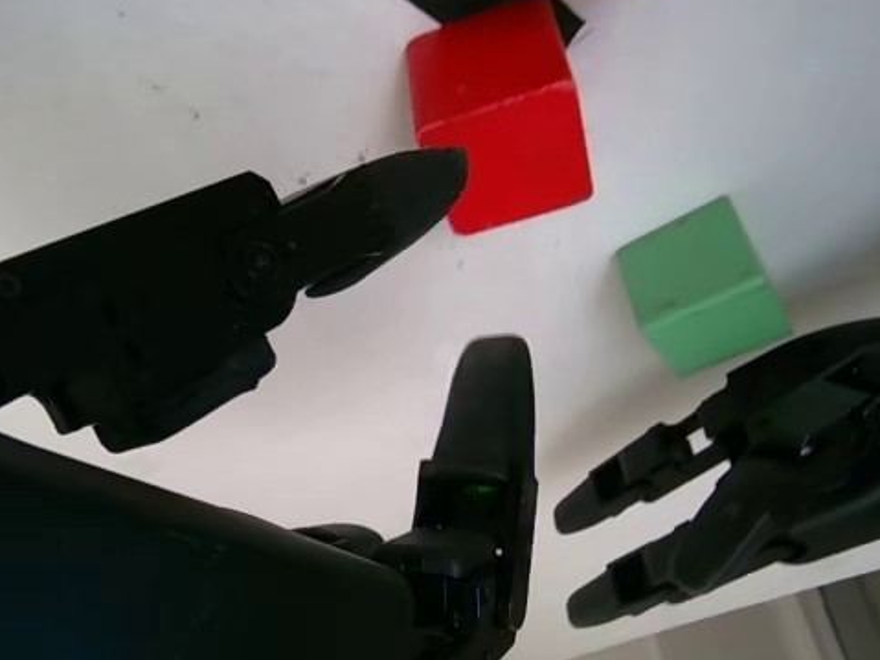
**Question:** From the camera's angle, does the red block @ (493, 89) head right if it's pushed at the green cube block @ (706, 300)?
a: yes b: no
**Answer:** a

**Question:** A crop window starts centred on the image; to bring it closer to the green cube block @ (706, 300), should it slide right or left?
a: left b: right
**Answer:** b

